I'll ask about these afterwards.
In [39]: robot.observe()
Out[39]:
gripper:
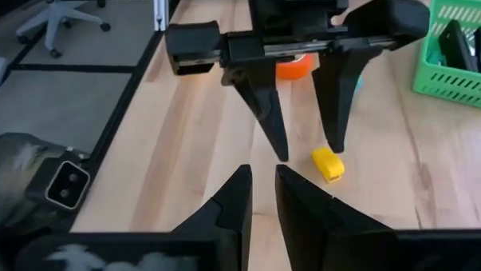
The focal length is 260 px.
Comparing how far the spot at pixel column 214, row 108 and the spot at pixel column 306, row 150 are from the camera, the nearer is the spot at pixel column 306, row 150.
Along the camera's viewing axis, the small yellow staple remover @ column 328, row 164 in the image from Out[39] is 275 mm out.
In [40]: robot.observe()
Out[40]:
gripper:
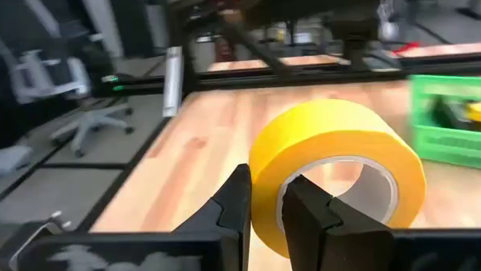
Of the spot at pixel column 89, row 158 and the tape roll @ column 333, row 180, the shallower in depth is the tape roll @ column 333, row 180.
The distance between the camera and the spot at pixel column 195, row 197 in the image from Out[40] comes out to 332 mm.
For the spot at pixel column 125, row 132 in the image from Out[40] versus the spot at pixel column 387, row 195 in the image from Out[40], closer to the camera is the spot at pixel column 387, row 195 in the image from Out[40].
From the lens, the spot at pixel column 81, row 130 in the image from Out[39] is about 1464 mm away.
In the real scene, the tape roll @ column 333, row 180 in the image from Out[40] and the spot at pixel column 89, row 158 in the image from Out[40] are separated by 2112 mm, point to point.
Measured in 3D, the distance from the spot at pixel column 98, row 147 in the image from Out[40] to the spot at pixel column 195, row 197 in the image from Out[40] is 2100 mm.
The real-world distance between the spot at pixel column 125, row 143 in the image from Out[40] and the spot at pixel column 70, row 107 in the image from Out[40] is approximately 1233 mm.
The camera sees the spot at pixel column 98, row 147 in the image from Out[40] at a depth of 2118 mm.
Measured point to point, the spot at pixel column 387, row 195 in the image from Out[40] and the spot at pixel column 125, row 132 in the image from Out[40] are 2421 mm apart.
